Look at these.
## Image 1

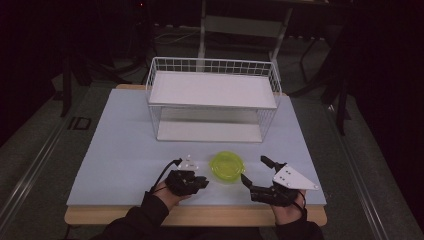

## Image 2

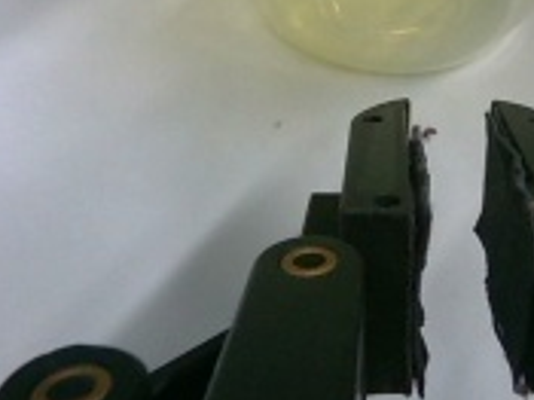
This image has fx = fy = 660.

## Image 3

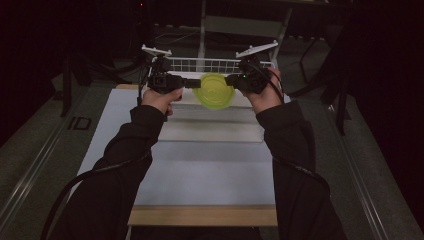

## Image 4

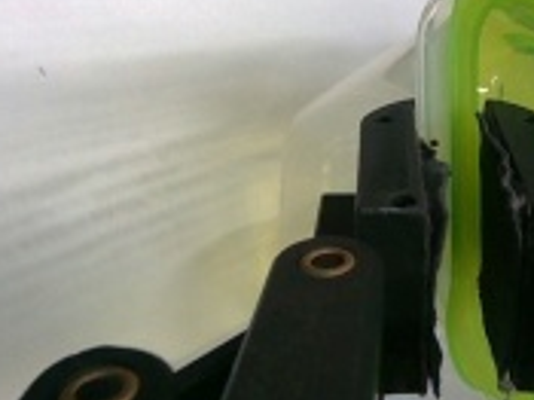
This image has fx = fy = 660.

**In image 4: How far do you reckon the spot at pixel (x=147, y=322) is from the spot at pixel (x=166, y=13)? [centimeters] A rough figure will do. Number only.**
10

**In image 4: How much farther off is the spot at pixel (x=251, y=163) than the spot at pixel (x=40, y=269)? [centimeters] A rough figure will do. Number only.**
4

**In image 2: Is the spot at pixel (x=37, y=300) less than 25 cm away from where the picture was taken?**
Yes.

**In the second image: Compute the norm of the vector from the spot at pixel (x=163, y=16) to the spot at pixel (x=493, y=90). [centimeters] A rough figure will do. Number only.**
8

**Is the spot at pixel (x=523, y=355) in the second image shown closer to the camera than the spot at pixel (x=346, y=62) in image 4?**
Yes.

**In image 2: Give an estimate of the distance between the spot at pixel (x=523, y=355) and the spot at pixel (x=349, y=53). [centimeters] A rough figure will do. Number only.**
10

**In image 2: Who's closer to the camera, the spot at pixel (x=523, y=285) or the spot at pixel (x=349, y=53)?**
spot at pixel (x=523, y=285)

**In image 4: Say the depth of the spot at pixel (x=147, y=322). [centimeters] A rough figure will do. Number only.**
16

